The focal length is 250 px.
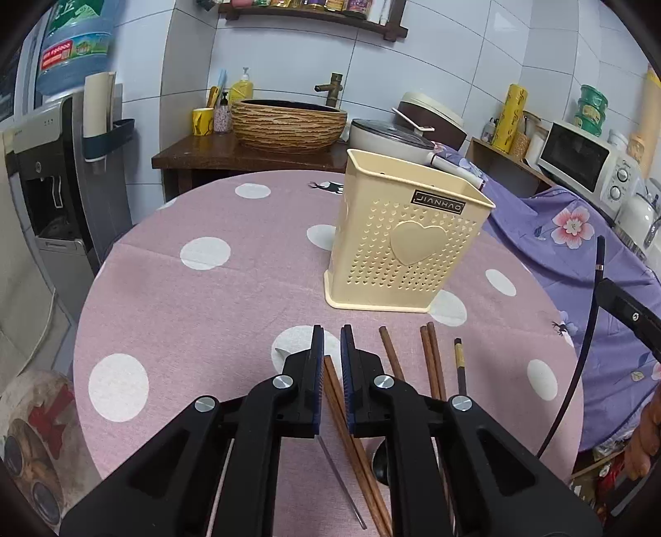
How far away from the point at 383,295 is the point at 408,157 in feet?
1.822

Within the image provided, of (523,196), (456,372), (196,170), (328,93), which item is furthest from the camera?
(523,196)

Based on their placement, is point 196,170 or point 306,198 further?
point 196,170

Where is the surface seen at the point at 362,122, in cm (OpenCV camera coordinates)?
(9.9, -45.6, 70.5)

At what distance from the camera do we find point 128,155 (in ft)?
1.909

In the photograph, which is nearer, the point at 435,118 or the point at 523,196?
the point at 435,118

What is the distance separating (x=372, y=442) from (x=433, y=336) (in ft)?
0.454

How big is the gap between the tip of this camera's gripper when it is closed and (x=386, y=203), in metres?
0.117

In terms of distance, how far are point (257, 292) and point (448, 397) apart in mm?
229

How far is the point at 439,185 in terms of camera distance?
0.254 m

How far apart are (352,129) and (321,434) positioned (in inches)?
30.60

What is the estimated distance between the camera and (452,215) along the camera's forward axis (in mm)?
207

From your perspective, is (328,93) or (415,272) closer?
(415,272)

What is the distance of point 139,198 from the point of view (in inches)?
27.17

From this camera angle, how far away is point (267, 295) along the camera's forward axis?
0.272 metres

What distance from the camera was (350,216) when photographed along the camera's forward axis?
20.8 centimetres

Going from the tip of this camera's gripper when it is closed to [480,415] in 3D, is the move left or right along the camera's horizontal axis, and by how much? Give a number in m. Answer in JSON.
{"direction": "right", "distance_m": 0.044}

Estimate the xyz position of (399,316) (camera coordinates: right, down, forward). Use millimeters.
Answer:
(79, 58, 284)

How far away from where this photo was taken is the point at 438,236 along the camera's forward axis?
0.219 m

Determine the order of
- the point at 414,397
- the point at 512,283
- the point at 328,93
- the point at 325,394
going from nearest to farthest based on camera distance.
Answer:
the point at 414,397, the point at 325,394, the point at 512,283, the point at 328,93

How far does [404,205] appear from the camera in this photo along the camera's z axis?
0.648ft

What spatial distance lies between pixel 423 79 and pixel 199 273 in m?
1.174

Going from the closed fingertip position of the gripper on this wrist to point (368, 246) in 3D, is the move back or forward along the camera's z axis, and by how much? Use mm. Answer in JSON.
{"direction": "forward", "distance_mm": 94}

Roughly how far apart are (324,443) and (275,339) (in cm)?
10.7

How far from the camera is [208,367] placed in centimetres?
19.2

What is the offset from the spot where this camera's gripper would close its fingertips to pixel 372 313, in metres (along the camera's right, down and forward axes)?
(0.047, 0.018, 0.149)

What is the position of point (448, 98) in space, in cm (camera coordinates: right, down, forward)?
(55.6, -79.2, 91.3)
